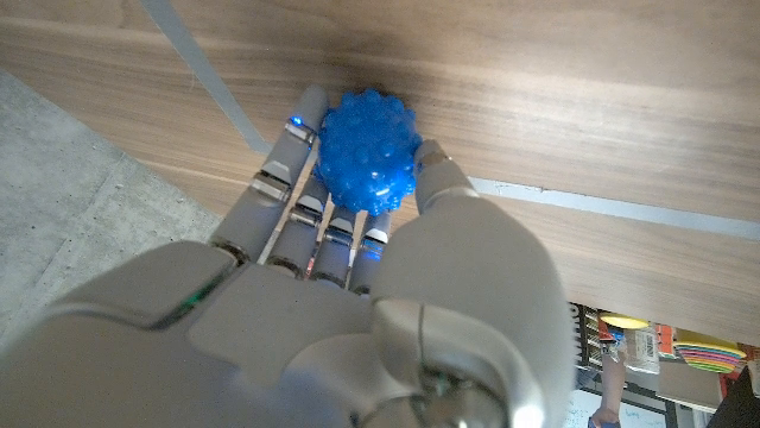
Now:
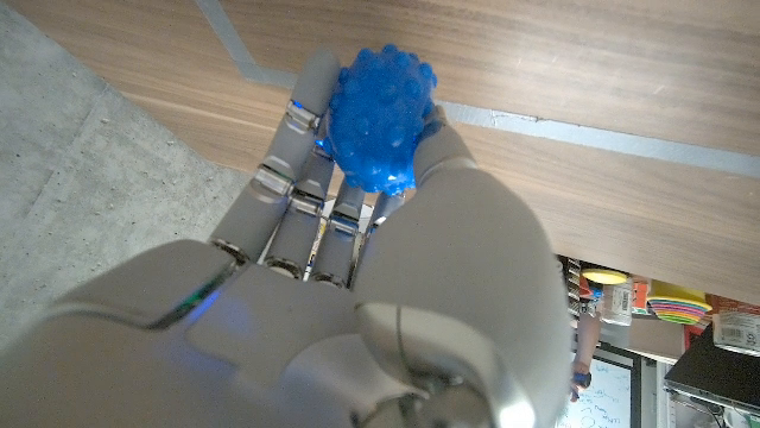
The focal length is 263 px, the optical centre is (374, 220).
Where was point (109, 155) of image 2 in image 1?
[121, 218]
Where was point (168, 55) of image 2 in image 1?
[181, 132]
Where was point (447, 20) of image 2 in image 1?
[447, 111]
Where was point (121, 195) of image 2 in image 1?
[129, 255]
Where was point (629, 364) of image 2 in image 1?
[662, 408]
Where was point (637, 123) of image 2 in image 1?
[645, 194]
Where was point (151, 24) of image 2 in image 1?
[167, 109]
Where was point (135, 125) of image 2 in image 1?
[148, 187]
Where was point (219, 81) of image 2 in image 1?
[228, 152]
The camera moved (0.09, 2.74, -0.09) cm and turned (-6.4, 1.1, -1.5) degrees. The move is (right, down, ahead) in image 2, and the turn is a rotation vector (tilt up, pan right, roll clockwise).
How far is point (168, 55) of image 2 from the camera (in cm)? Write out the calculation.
Match in image 1: (181, 132)
Lens distortion: small, but non-square pixels can throw off triangulation
Depth ≈ 23.0 cm
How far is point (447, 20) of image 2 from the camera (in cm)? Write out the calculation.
Match in image 1: (447, 111)
Lens distortion: small, but non-square pixels can throw off triangulation
Depth ≈ 13.8 cm
